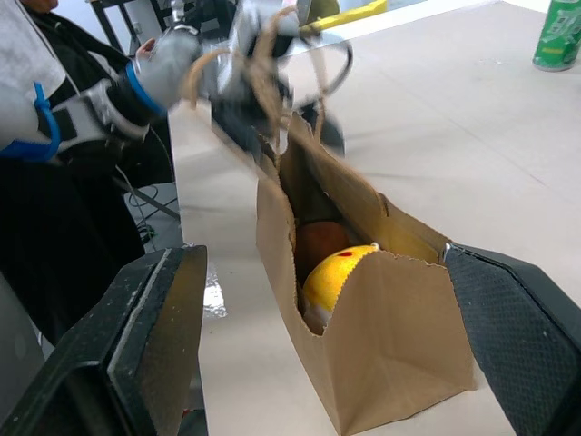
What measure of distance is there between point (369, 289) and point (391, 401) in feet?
0.364

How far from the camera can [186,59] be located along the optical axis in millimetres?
357

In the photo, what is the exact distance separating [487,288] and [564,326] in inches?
0.76

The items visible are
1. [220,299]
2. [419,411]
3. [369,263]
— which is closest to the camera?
[369,263]

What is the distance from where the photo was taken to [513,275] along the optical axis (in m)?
0.074

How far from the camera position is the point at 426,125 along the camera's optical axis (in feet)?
1.577

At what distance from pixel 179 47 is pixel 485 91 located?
428 millimetres

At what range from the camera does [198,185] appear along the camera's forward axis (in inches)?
18.46

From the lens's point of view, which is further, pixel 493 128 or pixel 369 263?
pixel 493 128

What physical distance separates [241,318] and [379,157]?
0.860 ft

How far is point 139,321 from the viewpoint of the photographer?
6.3cm

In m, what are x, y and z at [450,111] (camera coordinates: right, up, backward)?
(0.229, 0.150, -0.496)

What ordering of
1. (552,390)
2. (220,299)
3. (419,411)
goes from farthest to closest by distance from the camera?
(220,299) → (419,411) → (552,390)

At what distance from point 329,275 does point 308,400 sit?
0.295 feet

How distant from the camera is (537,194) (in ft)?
1.173

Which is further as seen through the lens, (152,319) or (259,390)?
(259,390)

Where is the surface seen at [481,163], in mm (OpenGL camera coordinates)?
(222, 63, -406)

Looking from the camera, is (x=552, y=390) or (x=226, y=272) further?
(x=226, y=272)

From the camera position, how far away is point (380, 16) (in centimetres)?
82.8

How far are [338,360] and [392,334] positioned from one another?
0.121 feet

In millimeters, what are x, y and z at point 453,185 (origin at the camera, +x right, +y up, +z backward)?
(182, 36, -390)

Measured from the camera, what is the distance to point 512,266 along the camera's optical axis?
76 mm

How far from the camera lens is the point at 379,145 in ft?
1.526
